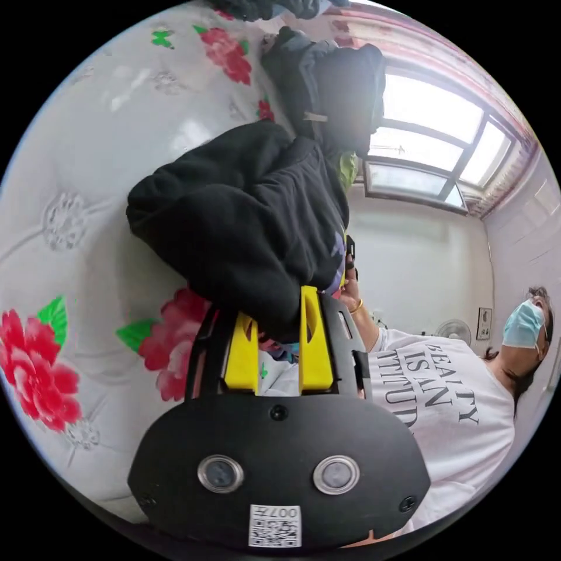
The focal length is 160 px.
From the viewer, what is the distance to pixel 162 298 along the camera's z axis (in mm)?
132

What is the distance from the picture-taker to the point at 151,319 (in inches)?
4.70
